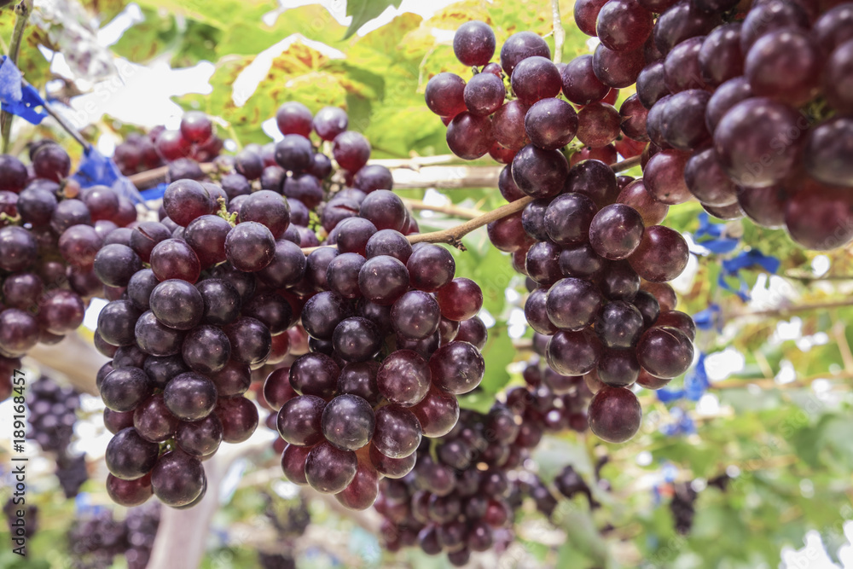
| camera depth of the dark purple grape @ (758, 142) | 0.172 meters |
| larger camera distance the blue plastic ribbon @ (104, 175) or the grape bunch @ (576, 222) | the blue plastic ribbon |
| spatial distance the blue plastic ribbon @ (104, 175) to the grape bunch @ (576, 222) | 0.271 meters |
